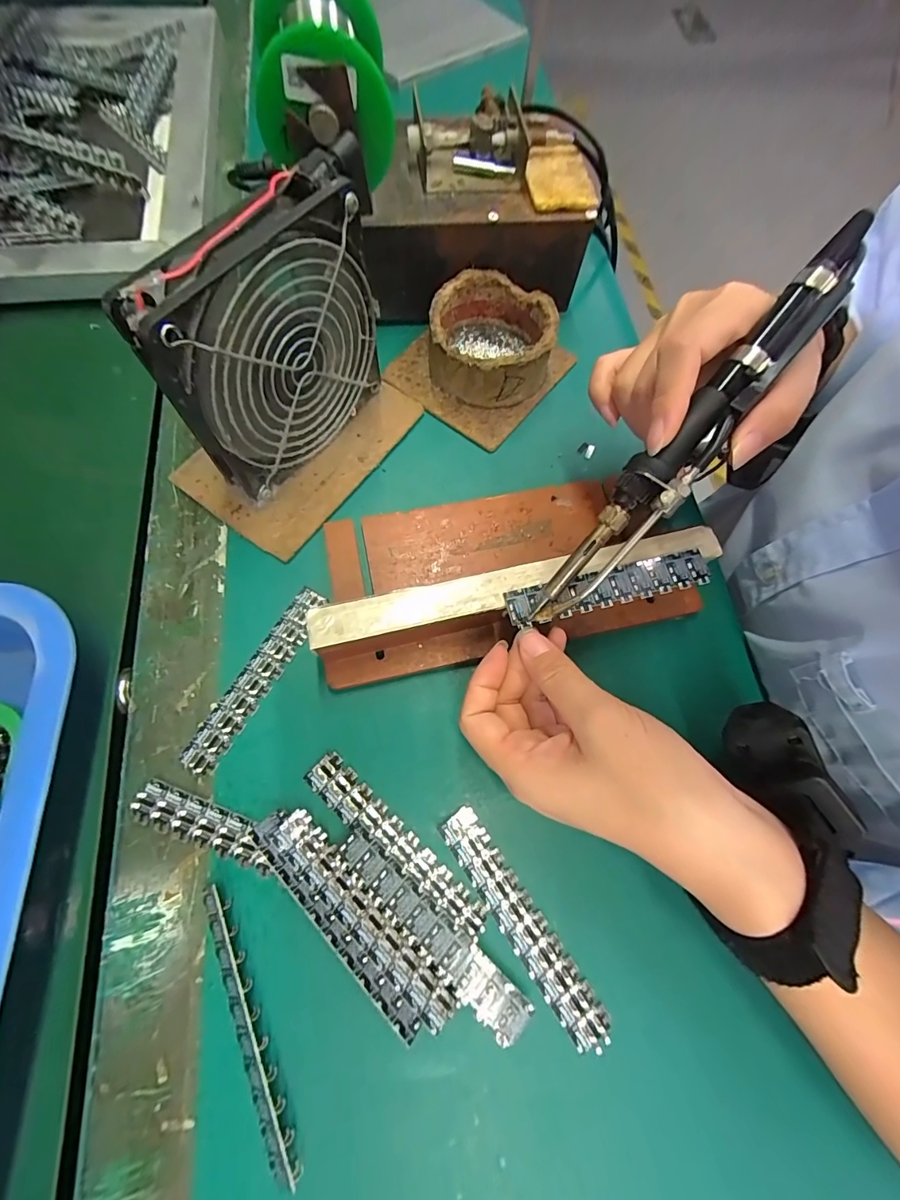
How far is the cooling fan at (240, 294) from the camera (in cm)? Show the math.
Endpoints: (122, 337), (360, 149)
Actual size ≈ 16.0 cm
Size in pixels = √((360 − 122)² + (337 − 149)²) = 303 px
Focal length ≈ 440 px
Distance from the camera = focal length × actual size / size in pixels = 440 × 16.0 / 303 = 23.2 cm
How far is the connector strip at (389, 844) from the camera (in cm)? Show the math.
Endpoints: (316, 763), (481, 932)
Actual size ≈ 11.5 cm
Size in pixels = √((481 − 316)² + (932 − 763)²) = 236 px
Distance from the camera = focal length × actual size / size in pixels = 440 × 11.5 / 236 = 21.4 cm
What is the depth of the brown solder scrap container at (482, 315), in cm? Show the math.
Endpoints: (493, 270), (493, 408)
Actual size ≈ 9.5 cm
Size in pixels = 408 − 270 = 138 px
Distance from the camera = focal length × actual size / size in pixels = 440 × 9.5 / 138 = 30.3 cm
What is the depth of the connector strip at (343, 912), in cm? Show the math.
Endpoints: (268, 816), (437, 1032)
Actual size ≈ 12.4 cm
Size in pixels = √((437 − 268)² + (1032 − 816)²) = 274 px
Distance from the camera = focal length × actual size / size in pixels = 440 × 12.4 / 274 = 19.9 cm
